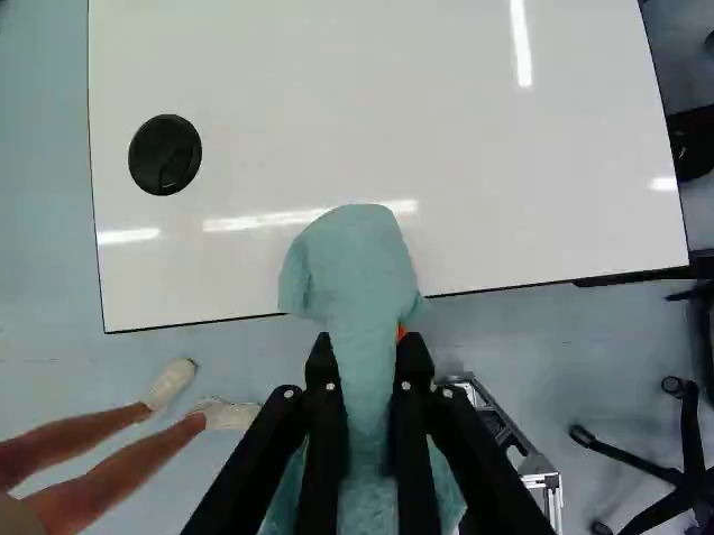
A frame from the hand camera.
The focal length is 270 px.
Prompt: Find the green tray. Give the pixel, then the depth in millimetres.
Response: This photo doesn't show any green tray.

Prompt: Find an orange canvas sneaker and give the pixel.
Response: I can't spot any orange canvas sneaker.

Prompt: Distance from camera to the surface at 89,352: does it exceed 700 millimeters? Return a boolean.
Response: True

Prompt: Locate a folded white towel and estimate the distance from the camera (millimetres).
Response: No folded white towel in view, so I can't say.

